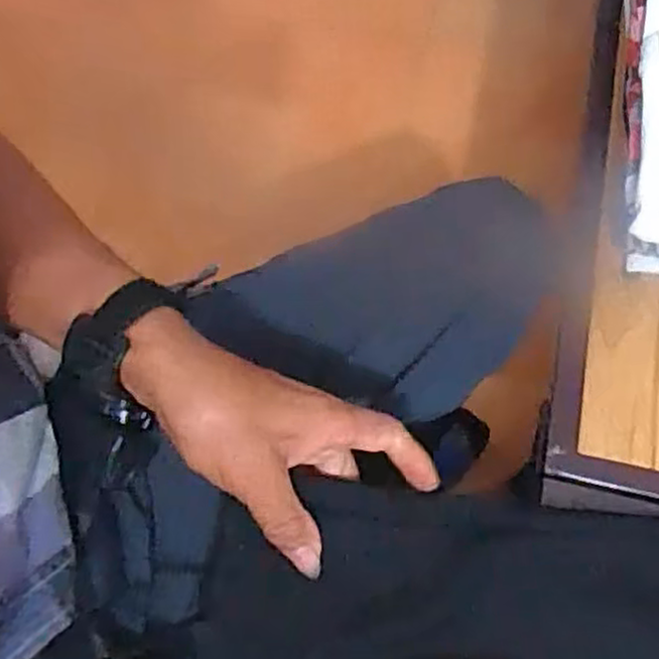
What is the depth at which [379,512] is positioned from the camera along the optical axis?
42.7cm

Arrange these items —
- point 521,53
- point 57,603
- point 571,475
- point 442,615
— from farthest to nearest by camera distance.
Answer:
point 521,53, point 571,475, point 442,615, point 57,603

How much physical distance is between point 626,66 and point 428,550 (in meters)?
0.407

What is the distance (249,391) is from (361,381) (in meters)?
0.137

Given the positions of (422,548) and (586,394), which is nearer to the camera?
(422,548)

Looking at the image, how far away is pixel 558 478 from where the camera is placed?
49.0 centimetres

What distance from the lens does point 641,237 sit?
1.606ft

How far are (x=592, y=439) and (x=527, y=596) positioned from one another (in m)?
0.116

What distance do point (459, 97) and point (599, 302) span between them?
2.261 feet

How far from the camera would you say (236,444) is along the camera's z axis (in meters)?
0.365

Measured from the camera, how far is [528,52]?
3.459ft

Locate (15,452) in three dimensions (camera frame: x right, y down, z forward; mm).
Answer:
(-155, 59, 377)

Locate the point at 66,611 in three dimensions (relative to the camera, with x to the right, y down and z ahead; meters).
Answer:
(-0.118, 0.124, 0.352)

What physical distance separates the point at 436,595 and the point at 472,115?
2.859 feet

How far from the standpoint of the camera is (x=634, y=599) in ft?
1.460

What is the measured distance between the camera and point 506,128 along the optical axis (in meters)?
1.107

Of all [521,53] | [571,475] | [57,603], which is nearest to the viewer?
[57,603]

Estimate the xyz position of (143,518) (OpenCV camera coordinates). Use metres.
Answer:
(-0.105, 0.105, 0.434)

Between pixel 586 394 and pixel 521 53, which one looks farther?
pixel 521 53

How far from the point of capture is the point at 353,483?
0.421 meters

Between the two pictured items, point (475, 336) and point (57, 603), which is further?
point (475, 336)

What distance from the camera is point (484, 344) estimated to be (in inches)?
20.22

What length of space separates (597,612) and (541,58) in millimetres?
863
